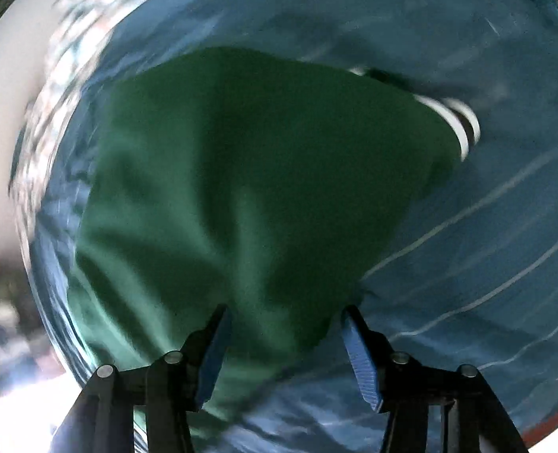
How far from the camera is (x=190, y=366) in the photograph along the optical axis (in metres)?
0.073

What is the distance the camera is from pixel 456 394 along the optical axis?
0.050m

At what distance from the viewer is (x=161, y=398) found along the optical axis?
0.054 metres

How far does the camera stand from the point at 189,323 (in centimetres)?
17.6

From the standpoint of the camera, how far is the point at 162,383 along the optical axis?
0.061 metres

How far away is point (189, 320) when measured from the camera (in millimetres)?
176

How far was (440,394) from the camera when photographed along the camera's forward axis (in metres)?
0.052

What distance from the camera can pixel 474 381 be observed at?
0.052 metres
